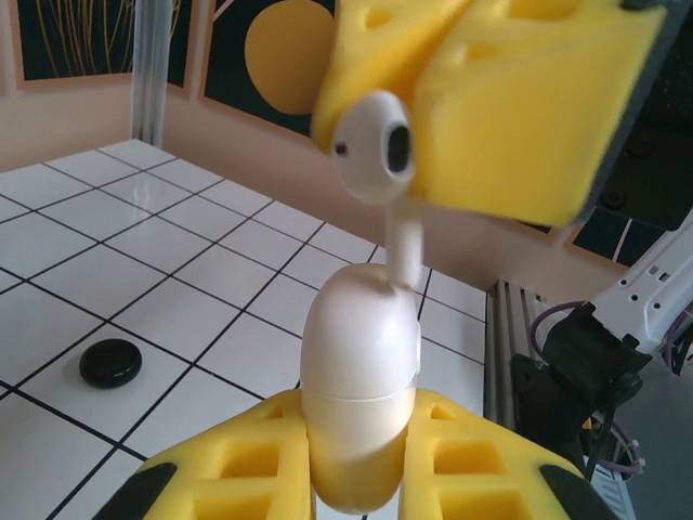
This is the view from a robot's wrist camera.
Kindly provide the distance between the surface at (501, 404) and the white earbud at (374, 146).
about 20.3 in
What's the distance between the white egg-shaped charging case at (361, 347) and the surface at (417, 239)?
about 0.8 in
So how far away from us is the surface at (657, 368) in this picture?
about 27.0 in
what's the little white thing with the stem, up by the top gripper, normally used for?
it goes in your ear so you can listen to music or take calls.
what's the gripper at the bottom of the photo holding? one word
case
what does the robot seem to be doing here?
it's using two grippers to handle a white earbud and its charging case.
